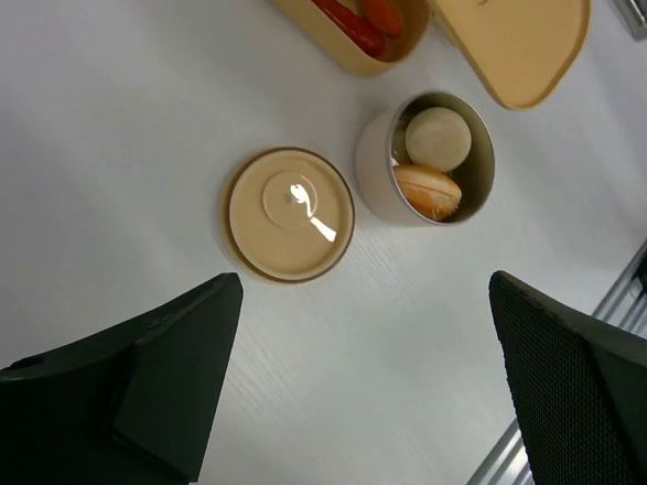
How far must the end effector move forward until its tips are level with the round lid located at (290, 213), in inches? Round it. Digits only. 6
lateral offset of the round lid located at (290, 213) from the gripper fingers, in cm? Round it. left by 6
